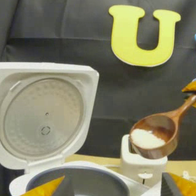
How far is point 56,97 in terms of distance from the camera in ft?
1.357

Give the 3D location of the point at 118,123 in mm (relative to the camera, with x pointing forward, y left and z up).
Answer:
(946, -101, -140)

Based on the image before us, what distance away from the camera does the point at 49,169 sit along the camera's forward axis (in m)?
0.432

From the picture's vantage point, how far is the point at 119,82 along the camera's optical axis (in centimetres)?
92.4

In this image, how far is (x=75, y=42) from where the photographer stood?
916mm

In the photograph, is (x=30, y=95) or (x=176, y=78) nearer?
(x=30, y=95)

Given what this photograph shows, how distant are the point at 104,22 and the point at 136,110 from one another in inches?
20.34

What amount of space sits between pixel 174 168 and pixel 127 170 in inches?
14.26

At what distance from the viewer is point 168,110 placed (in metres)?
0.915

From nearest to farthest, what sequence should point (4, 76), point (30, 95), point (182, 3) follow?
point (4, 76), point (30, 95), point (182, 3)

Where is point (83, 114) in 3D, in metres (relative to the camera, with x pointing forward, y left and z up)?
(0.494, 0.038, -0.046)

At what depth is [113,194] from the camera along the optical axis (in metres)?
0.434

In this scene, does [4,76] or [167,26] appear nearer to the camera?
[4,76]

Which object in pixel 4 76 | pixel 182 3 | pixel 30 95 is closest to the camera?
pixel 4 76

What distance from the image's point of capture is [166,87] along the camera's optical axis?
0.906m

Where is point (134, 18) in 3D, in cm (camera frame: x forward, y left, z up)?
(87.8, -17.6, 44.7)

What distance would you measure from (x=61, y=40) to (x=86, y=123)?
0.584 m

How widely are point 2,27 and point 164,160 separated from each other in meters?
0.961

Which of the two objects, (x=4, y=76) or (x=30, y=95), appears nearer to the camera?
(x=4, y=76)

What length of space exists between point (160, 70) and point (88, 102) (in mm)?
547

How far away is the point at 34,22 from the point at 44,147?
2.511 feet

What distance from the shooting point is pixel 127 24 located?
2.906ft

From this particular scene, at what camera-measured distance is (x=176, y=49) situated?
0.881 meters
